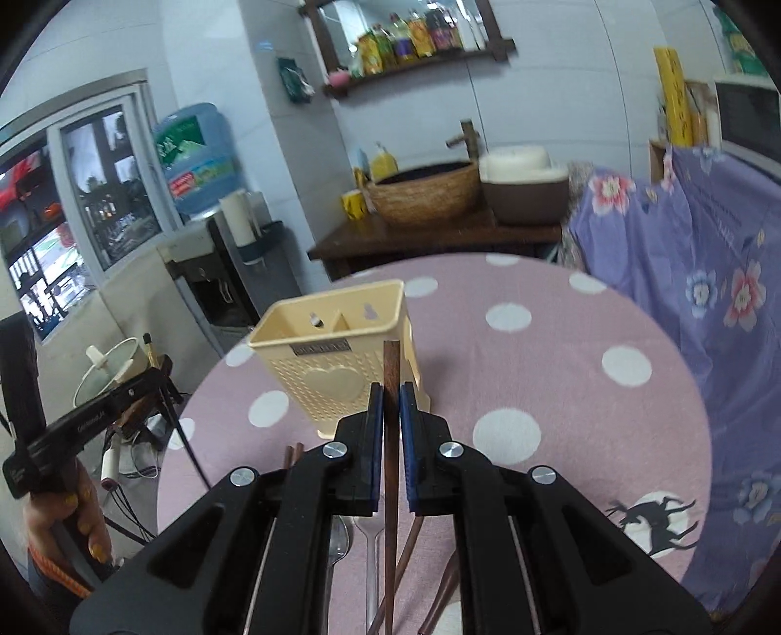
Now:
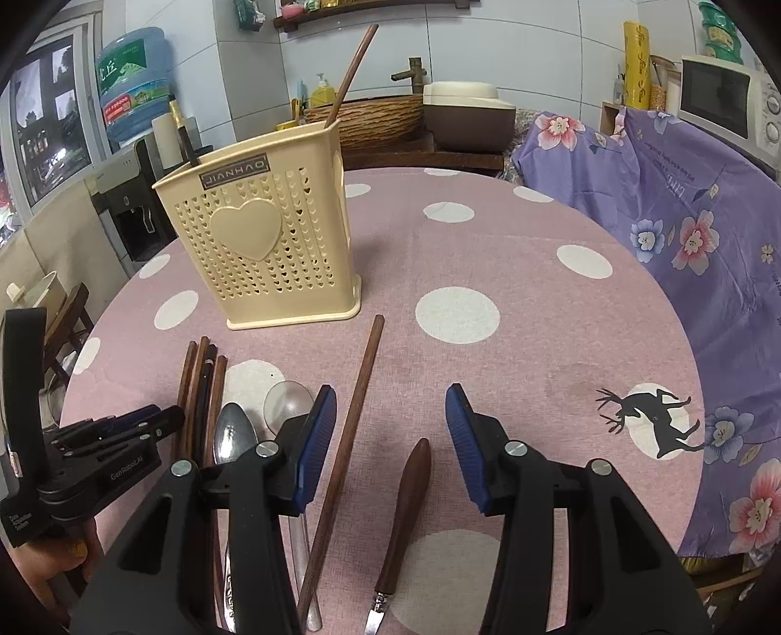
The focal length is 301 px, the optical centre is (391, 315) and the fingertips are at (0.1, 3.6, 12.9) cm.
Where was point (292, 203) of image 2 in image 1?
[371, 371]
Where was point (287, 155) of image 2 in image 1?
[364, 341]
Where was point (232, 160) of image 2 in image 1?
[318, 340]
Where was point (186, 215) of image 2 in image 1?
[281, 368]
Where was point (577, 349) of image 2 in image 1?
[600, 466]
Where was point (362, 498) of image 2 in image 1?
[419, 575]
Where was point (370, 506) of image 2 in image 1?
[423, 580]
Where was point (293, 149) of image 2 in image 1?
[368, 338]
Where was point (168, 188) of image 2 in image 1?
[264, 349]
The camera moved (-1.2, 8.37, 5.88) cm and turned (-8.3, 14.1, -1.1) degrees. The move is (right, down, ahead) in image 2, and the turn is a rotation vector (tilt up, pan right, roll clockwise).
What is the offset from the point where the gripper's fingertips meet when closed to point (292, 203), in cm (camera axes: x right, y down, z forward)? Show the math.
Same point in image 1: (371, 371)
Lens distortion: too large to triangulate
Depth ≈ 18.0 cm
Right of the camera ≈ -6.5 cm
Down from the camera ≈ -7.3 cm
From the fingertips = (right, down, depth) − fingertips = (-6.5, -7.3, 18.0) − (0.1, 3.6, 12.9) = (-6.6, -10.9, 5.1) cm
Between the fingers? no
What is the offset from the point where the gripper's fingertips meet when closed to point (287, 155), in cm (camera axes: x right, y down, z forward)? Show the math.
Same point in image 1: (364, 341)
Lens distortion: too large to triangulate
Depth ≈ 15.5 cm
Right of the camera ≈ -6.3 cm
Down from the camera ≈ -9.7 cm
From the fingertips = (right, down, depth) − fingertips = (-6.3, -9.7, 15.5) − (0.1, 3.6, 12.9) = (-6.4, -13.3, 2.6) cm
Between the fingers? no
